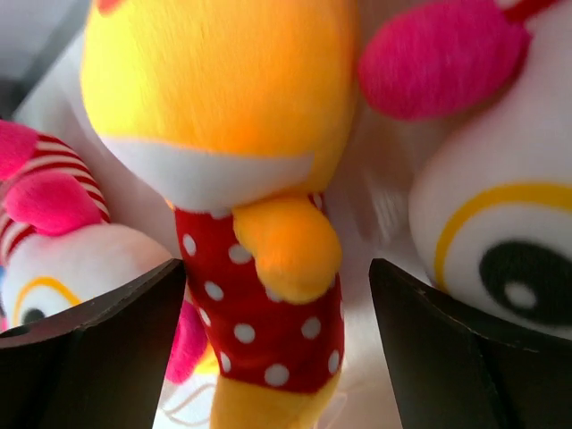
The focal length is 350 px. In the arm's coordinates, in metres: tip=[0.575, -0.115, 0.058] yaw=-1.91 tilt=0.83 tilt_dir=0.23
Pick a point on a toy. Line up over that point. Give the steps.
Toy: at (221, 98)
Going straight down, the gripper lands at: (277, 264)
Offset right in the image ≈ 0.010 m (measured parallel to the ground, though from here the point appears left of the landing spot)
Offset up in the image ≈ 0.062 m
Image right, in the arm's axes = (cos(yaw), sin(yaw)) = (cos(-1.91), sin(-1.91)) = (-0.333, -0.943)
Image up, in the arm's axes = (-sin(yaw), cos(yaw)) = (0.943, -0.333)
Move = offset right * image right + offset up * image up = 0.010 * (-0.333, -0.943) + 0.062 * (0.943, -0.333) = (0.055, -0.030) m
New position = tip + move = (0.575, -0.115) + (0.055, -0.030) = (0.630, -0.145) m
Distance to move = sqrt(0.055^2 + (-0.030)^2) = 0.063 m
Lined up already (within 0.02 m)? 0.063 >= 0.02, so no
